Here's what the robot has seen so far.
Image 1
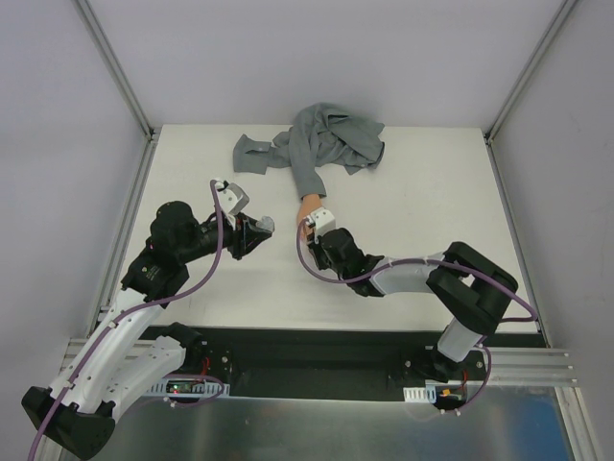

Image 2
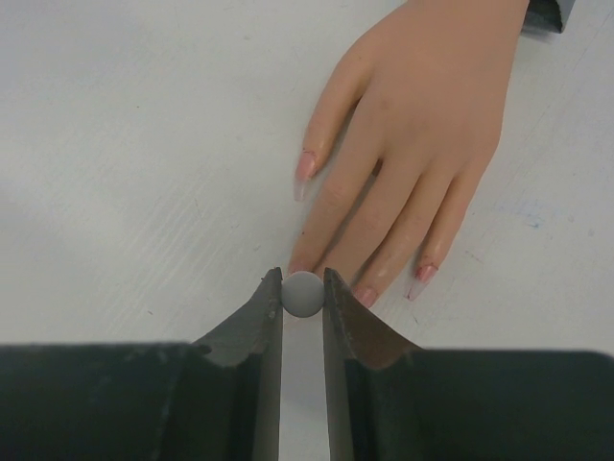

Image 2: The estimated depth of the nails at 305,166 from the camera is 7.3 inches.
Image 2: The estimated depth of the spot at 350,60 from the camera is 7.1 inches.
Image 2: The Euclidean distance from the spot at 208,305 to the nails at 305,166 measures 3.3 inches.
